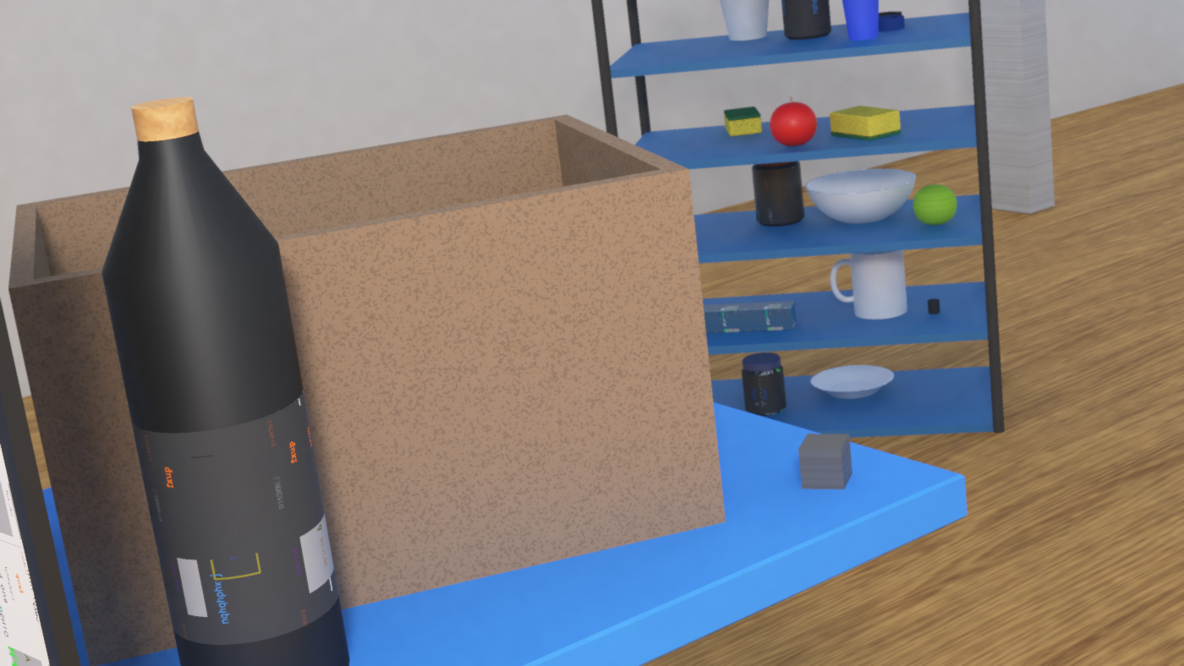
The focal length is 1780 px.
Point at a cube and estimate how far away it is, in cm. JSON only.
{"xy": [825, 461], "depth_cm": 111.2}
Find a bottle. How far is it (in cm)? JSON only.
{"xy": [219, 410], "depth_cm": 87.2}
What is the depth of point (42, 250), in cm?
112.9
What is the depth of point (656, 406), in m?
1.055
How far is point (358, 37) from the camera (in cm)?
405.5
